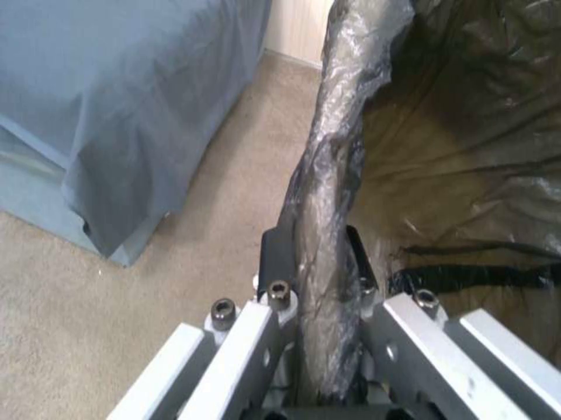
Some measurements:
<question>What distance is the point at (x=273, y=58) from the camera at? Answer in centimetres. Round it.</question>
<answer>98</answer>
<question>What distance separates the point at (x=273, y=58) from the point at (x=54, y=303)? Answer in centimetres. Round it.</question>
<answer>81</answer>
<question>What's the depth of the point at (x=65, y=392) in this frame? Answer in centimetres. Round it.</question>
<answer>40</answer>
<question>Need depth of the point at (x=54, y=303) from the camera. Answer in centimetres. Round it.</question>
<answer>46</answer>
<question>I want to know how far the point at (x=60, y=319) is from the camera. Answer in centimetres. Round it.</question>
<answer>45</answer>
